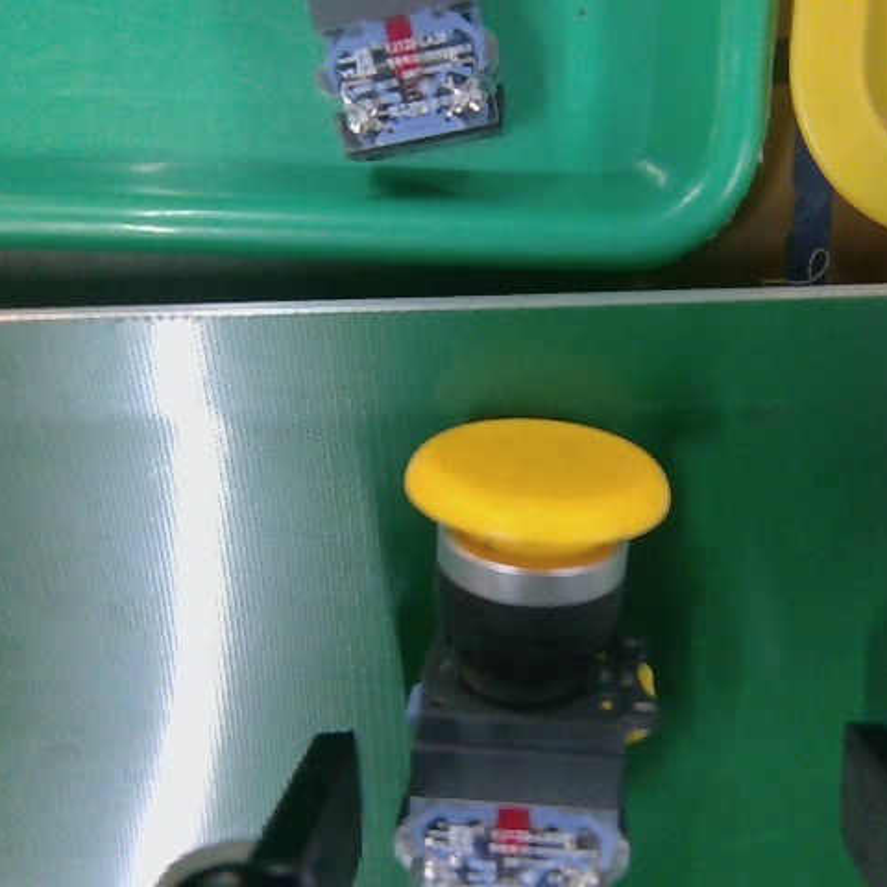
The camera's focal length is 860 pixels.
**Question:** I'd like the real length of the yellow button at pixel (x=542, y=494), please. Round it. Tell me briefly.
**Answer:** The overall length of the yellow button at pixel (x=542, y=494) works out to 4 centimetres.

